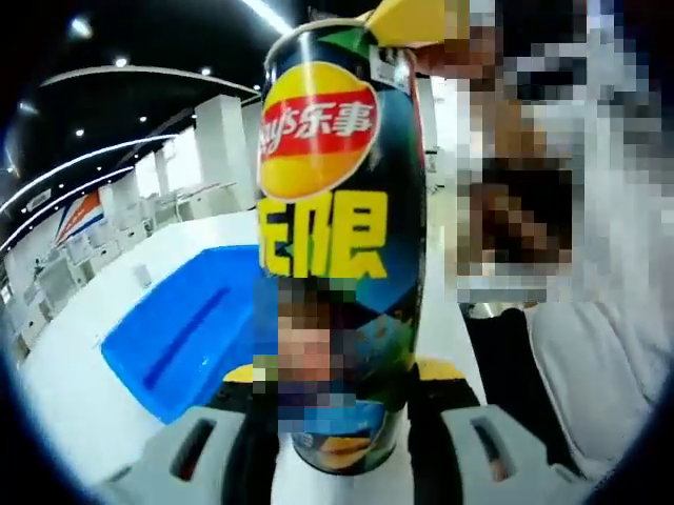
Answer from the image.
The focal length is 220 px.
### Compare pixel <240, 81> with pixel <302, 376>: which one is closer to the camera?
pixel <302, 376>

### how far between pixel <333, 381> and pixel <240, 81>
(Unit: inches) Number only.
195.4

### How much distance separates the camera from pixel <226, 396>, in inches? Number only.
2.4

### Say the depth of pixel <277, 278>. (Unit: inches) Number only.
2.6

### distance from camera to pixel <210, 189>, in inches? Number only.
112.1

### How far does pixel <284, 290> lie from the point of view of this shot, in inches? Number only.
2.6

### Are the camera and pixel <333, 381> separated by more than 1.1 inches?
yes

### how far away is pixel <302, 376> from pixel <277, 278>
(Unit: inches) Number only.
1.4

